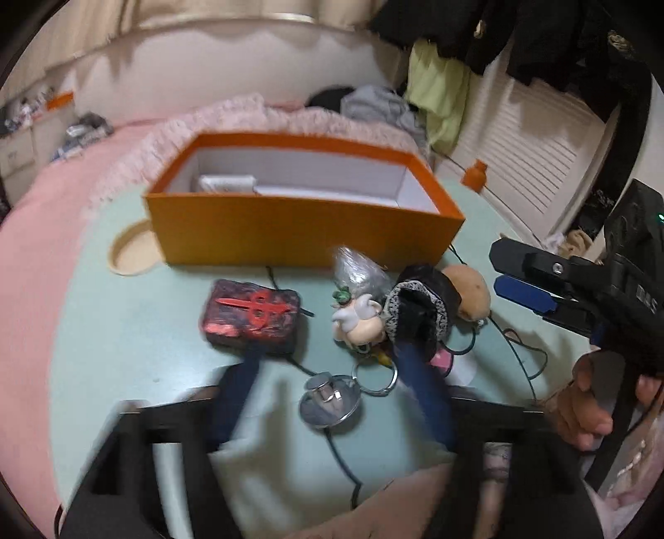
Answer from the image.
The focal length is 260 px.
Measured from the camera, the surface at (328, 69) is 0.998 m away.
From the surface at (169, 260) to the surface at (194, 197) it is 0.068 m.
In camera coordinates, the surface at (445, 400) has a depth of 0.072 m.
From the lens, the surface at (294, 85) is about 1.036 m away.
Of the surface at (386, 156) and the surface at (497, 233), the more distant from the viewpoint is the surface at (497, 233).
